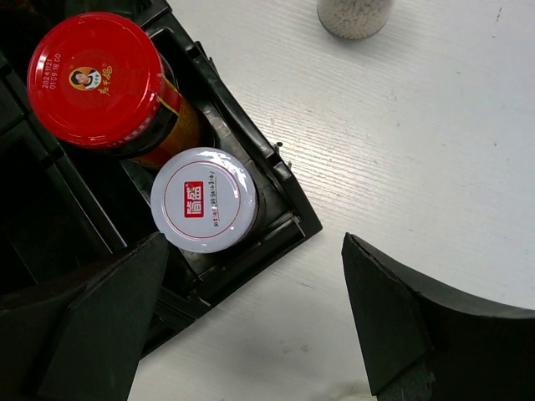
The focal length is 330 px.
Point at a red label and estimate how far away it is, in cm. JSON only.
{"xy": [194, 188], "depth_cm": 18.7}
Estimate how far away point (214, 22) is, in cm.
29.5
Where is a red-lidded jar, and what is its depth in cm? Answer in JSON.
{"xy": [103, 92], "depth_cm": 15.3}
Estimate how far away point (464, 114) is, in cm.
27.6
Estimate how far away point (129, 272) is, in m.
0.109
